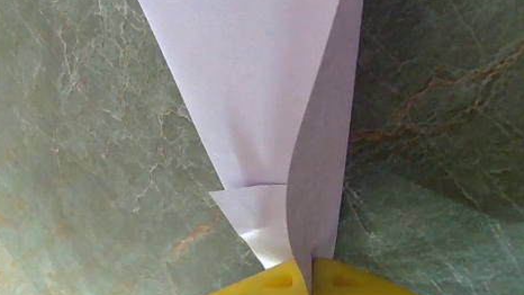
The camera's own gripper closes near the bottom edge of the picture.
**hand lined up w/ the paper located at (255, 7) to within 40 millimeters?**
no

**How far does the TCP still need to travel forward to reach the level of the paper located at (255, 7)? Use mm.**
around 34 millimeters

